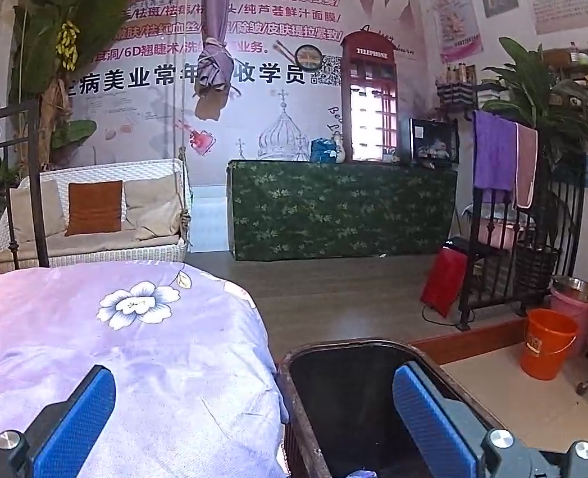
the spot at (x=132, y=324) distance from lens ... 43.9 centimeters
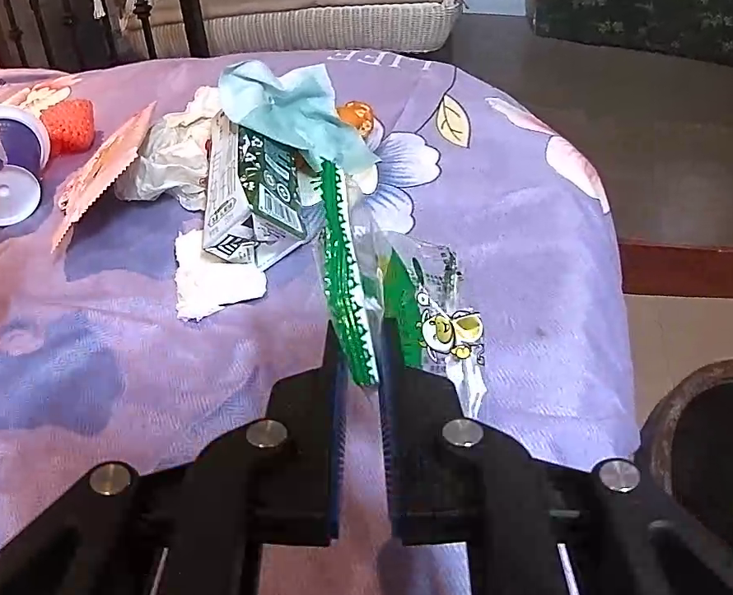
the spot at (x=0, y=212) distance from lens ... 32.0 centimeters
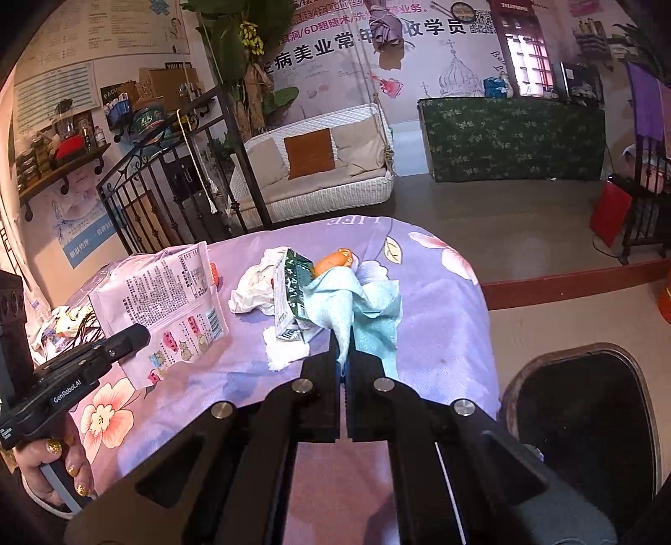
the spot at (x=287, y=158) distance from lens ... 179.7 centimeters
